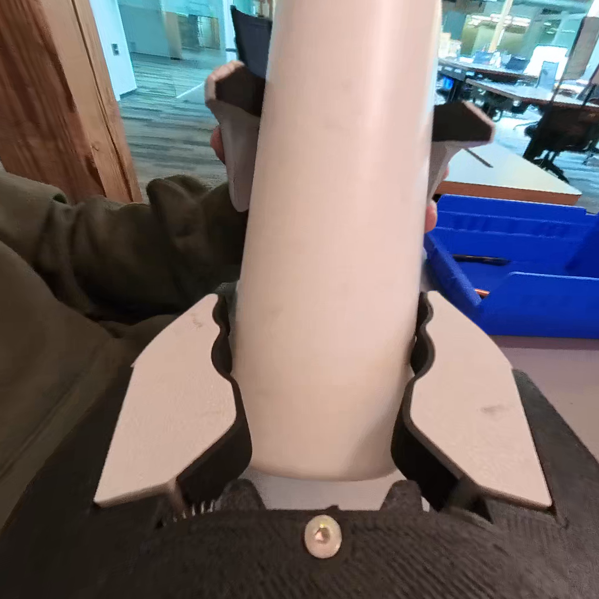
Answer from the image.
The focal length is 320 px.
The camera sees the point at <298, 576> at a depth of 1.7 inches.
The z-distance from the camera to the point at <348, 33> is 4.1 inches.
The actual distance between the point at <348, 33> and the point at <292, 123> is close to 1.3 inches.
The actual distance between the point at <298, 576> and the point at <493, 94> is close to 164.0 inches.
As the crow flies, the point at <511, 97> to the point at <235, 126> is 138.2 inches.
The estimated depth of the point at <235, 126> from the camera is 5.7 inches.
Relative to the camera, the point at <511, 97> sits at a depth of 104.4 inches.
